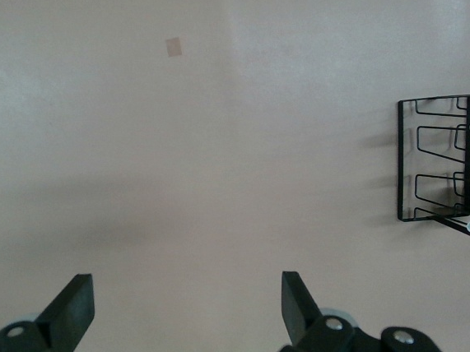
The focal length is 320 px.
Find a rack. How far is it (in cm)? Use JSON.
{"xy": [435, 159], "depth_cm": 59.0}
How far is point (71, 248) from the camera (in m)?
0.59
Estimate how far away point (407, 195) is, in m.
0.60
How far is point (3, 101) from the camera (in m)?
0.55
